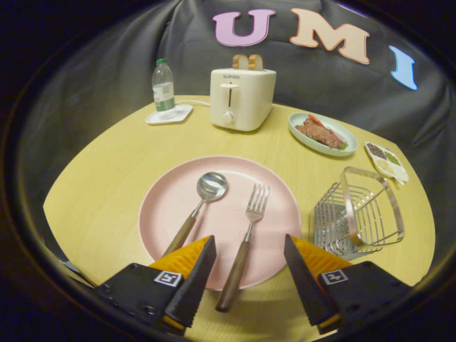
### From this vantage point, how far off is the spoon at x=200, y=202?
20.9 cm.

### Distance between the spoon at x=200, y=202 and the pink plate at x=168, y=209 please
5.6 cm.

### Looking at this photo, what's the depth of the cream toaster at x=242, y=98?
29.4 cm.

